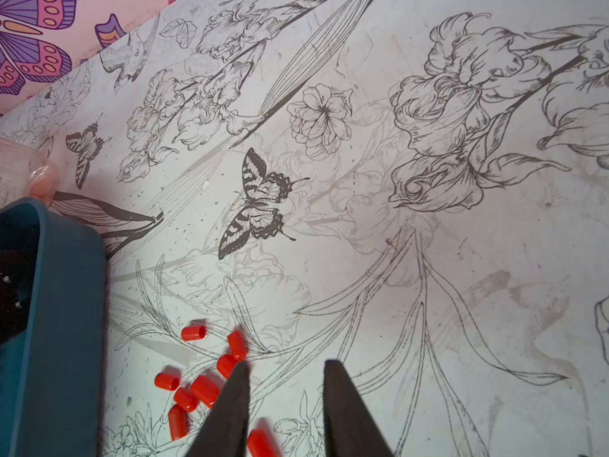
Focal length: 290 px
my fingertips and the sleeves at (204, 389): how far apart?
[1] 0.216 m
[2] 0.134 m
2
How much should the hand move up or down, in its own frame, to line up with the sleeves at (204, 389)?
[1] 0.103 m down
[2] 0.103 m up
1
